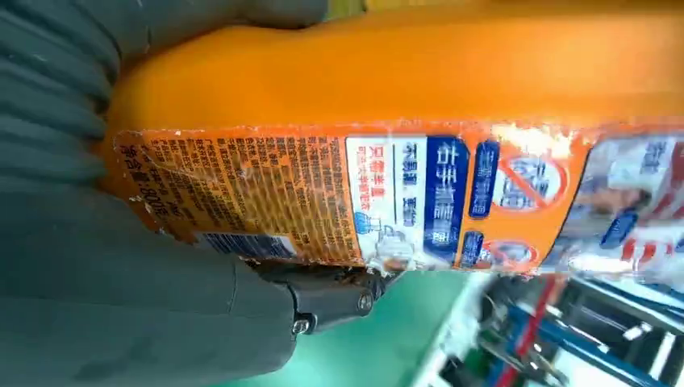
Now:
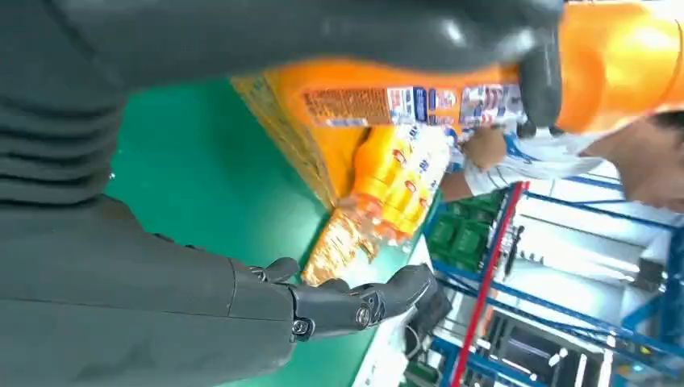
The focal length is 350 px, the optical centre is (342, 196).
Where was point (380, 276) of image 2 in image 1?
hidden
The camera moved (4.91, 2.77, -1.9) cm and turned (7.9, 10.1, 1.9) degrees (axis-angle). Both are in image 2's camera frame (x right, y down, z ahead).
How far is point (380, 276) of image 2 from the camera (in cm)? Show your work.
Same point in image 1: hidden, so can't triangulate
Depth ≈ 75.8 cm
